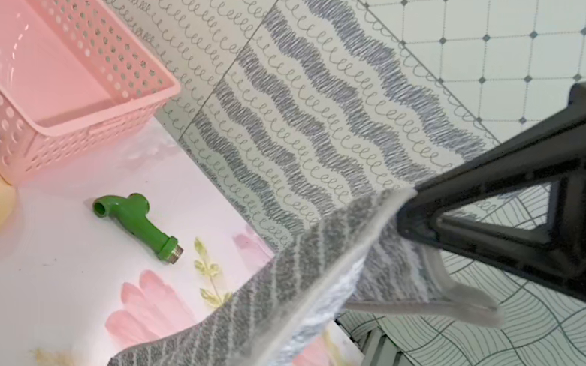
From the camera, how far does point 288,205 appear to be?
2.466ft

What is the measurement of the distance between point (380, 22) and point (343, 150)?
0.14 m

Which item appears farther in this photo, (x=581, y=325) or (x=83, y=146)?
(x=581, y=325)

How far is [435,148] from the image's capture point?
26.55 inches

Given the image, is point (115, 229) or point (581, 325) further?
point (581, 325)

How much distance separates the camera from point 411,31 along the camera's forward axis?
2.139ft

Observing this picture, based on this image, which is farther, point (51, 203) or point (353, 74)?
point (353, 74)

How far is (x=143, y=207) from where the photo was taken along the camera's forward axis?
52.7cm

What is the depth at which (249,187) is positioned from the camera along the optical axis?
76.4cm

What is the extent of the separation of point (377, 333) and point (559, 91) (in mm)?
334

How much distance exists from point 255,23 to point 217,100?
0.353ft

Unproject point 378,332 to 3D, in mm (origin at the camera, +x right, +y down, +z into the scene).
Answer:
(112, 200, 749)

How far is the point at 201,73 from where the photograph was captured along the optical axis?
742mm

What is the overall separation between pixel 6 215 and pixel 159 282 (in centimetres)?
16.8

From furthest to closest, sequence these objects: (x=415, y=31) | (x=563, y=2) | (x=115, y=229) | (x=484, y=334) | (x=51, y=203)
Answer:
(x=484, y=334) → (x=415, y=31) → (x=563, y=2) → (x=115, y=229) → (x=51, y=203)

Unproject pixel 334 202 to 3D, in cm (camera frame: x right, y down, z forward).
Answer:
(4.8, 2.8, 72.7)

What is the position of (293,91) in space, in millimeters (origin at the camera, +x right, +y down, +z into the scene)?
(-8, -108, 709)

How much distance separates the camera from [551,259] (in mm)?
251

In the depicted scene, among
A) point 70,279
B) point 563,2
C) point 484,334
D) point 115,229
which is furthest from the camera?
point 484,334

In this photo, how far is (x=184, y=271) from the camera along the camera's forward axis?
54.7cm

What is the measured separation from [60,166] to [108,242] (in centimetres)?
9.8

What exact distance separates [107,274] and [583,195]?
373 mm

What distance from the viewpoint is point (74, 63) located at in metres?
0.64
